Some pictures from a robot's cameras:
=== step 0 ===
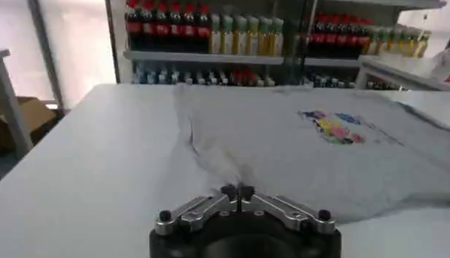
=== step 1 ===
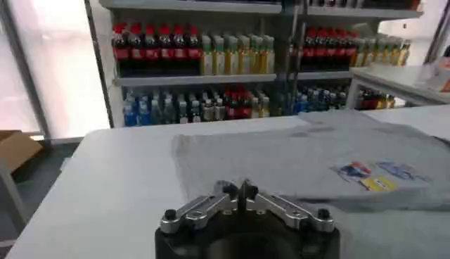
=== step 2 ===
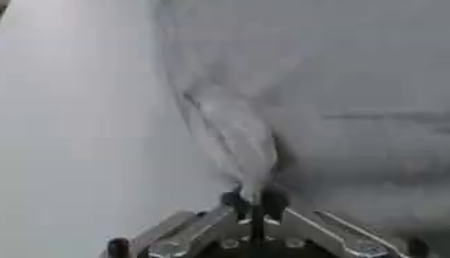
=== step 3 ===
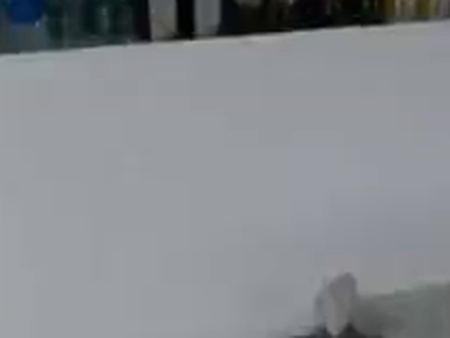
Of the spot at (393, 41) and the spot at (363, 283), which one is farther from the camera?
spot at (393, 41)
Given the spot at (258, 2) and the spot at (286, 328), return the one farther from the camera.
spot at (258, 2)
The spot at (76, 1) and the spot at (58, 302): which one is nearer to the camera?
spot at (58, 302)
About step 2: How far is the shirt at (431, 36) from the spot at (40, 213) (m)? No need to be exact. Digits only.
0.32
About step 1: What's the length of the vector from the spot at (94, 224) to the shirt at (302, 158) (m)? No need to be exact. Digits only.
0.36
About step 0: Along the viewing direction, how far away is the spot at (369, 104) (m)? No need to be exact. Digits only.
0.61
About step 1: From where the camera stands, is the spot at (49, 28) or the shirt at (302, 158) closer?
shirt at (302, 158)
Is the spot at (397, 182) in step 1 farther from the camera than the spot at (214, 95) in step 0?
no
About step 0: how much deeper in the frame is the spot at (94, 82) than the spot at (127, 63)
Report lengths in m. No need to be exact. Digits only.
0.51
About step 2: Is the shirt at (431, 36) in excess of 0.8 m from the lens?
no
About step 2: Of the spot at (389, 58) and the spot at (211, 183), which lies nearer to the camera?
spot at (211, 183)
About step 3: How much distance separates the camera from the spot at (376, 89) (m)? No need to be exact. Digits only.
0.36
